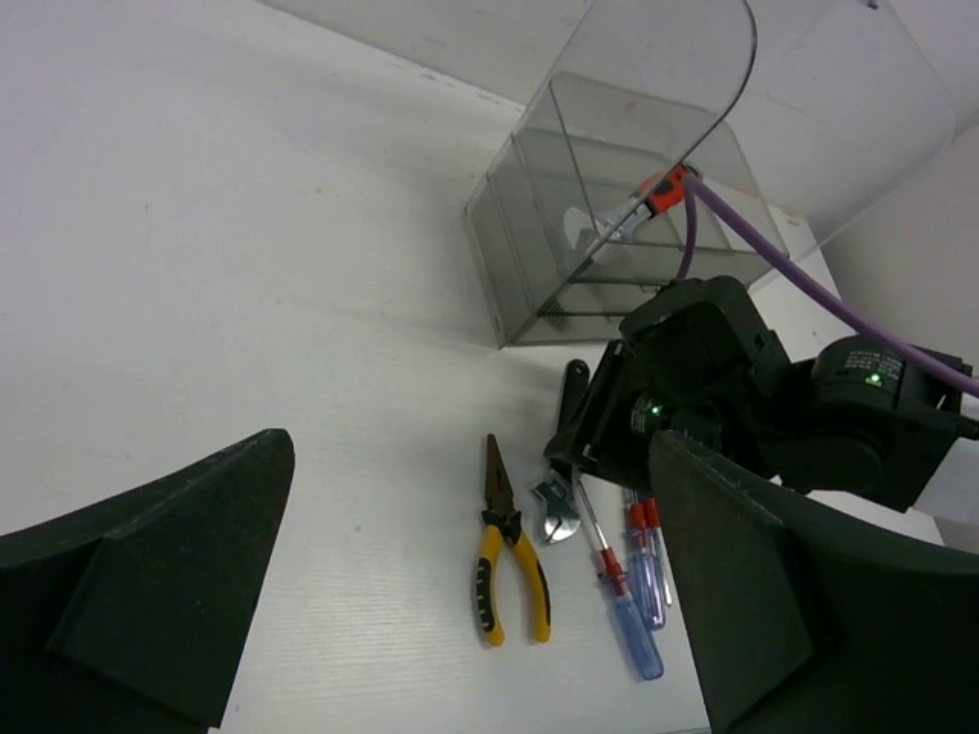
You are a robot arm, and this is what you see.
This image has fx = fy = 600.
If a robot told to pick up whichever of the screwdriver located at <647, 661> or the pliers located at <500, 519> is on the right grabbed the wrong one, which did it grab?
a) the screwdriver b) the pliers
b
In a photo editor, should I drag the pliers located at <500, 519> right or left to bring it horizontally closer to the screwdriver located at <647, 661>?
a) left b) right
b
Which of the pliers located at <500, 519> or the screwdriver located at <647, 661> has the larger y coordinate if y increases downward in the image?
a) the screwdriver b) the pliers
a
